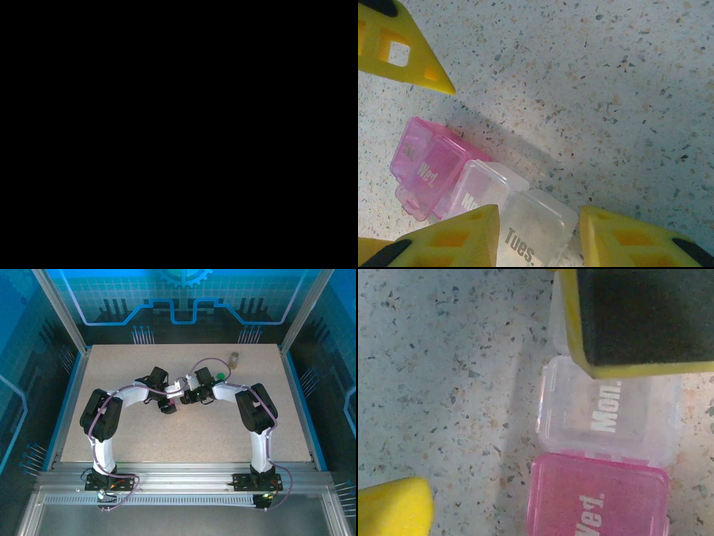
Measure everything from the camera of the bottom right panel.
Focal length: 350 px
How far forward must the end effector still travel before its fingertips come level with the pill boxes at <603, 417> (m)?
0.033 m.
The pill boxes at <603, 417>, left or right of the fingertips, and how much (m)?
0.006 m to the right.
In the wrist camera, up or down from the end effector centerline, how far is the pill boxes at <603, 417> (m)?
0.004 m up.
